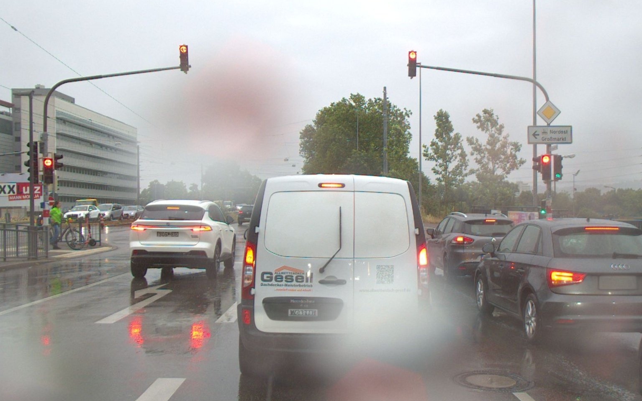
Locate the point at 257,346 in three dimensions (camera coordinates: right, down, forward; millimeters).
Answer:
(-529, 1163, 5673)

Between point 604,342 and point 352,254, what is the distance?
3.12 m

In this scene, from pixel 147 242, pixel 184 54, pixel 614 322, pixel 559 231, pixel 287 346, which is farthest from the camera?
pixel 184 54

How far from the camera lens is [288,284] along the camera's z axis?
5748 millimetres

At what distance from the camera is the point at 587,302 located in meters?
7.09

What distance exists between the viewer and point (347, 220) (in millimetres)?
5778

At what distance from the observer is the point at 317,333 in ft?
18.7

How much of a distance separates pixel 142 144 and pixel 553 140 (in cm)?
1448

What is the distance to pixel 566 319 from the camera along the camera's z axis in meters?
7.12

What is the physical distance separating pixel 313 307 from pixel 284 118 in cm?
155

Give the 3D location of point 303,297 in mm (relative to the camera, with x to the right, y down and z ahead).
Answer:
(-149, 782, 5717)

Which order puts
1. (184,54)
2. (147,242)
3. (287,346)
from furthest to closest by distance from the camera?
(184,54)
(147,242)
(287,346)

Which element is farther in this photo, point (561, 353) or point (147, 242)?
point (147, 242)

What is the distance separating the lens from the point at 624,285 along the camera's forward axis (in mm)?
7150

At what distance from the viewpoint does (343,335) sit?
5.69 m

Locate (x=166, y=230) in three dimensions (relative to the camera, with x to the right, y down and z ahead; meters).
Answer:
(-3.22, 0.60, 14.27)

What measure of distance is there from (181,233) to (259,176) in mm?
8820

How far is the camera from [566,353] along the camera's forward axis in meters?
7.13

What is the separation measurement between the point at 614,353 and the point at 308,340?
11.6 feet

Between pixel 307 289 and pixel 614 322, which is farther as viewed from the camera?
pixel 614 322

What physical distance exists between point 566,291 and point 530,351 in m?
0.78

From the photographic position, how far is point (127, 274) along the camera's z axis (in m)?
15.3

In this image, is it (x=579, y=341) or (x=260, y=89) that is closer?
(x=260, y=89)
